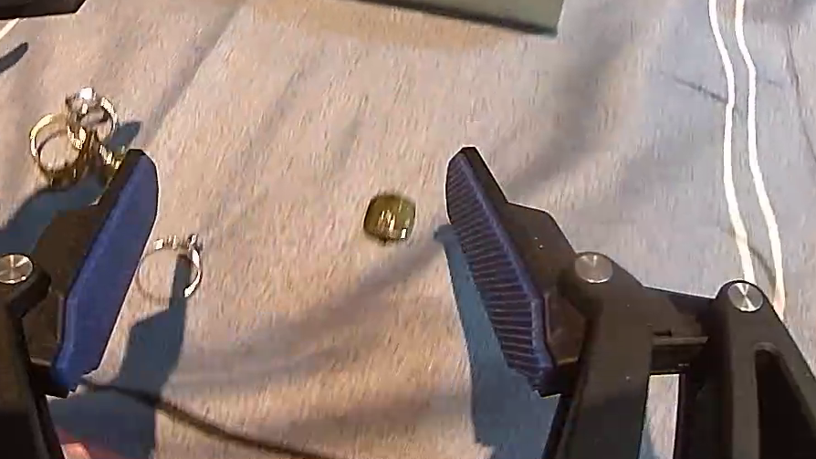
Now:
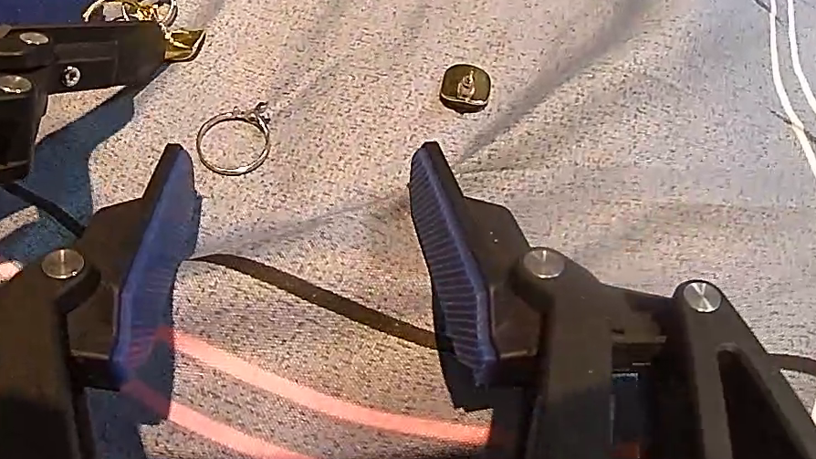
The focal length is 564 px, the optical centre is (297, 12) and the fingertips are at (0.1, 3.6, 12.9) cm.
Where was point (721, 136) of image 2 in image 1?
[654, 259]
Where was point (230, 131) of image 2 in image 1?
[165, 260]
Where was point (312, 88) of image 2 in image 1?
[242, 217]
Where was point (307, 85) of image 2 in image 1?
[237, 213]
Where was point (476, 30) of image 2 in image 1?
[407, 152]
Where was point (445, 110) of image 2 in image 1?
[368, 241]
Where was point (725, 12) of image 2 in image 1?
[674, 116]
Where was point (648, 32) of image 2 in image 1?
[586, 150]
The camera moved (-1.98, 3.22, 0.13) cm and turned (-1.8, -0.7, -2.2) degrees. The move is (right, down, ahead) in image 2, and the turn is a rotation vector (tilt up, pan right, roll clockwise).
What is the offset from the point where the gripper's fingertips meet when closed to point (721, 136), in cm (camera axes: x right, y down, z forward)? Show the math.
Same point in image 1: (654, 259)
Lens distortion: too large to triangulate
Depth by eye ≈ 11.4 cm
Right of the camera ≈ 11.1 cm
Down from the camera ≈ 3.3 cm
Offset = (right, down, depth) - fingertips = (11.1, 3.3, 11.4) - (0.1, 3.6, 12.9) = (11.0, -0.3, -1.5) cm
Would closing now pinch that exact spot? no
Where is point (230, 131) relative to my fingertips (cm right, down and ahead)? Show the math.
Same point in image 1: (165, 260)
Lens distortion: too large to triangulate
Depth by eye ≈ 14.6 cm
Right of the camera = (x - centre x) * depth / focal length = (230 - 297) * 14.6 / 564 = -1.7 cm
Down from the camera = (y - centre y) * depth / focal length = (131 - 12) * 14.6 / 564 = 3.1 cm
Offset = (right, down, depth) - fingertips = (-1.7, 3.1, 14.6) - (0.1, 3.6, 12.9) = (-1.8, -0.5, 1.7) cm
Would closing now pinch that exact spot? no
